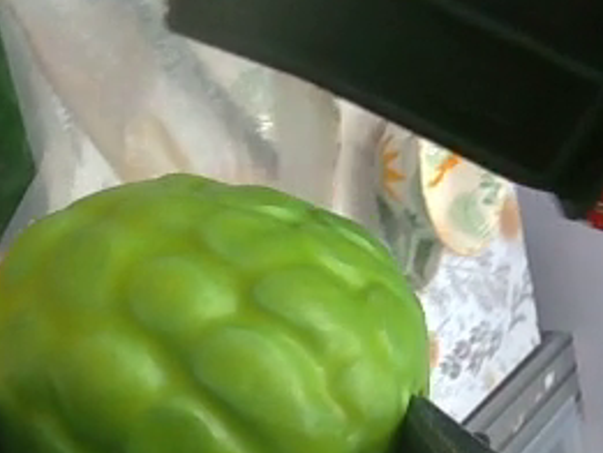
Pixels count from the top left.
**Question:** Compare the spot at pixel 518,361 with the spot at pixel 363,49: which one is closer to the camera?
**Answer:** The spot at pixel 363,49.

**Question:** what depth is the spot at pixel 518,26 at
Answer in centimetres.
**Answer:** Approx. 17.1 cm.

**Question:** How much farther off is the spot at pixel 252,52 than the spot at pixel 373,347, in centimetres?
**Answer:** Approx. 4.8 cm.

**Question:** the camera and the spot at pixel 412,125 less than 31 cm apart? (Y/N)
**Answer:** Y.

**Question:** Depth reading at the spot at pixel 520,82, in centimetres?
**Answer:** Approx. 17.5 cm.

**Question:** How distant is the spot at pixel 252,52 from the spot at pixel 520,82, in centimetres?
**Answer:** Approx. 5.0 cm.

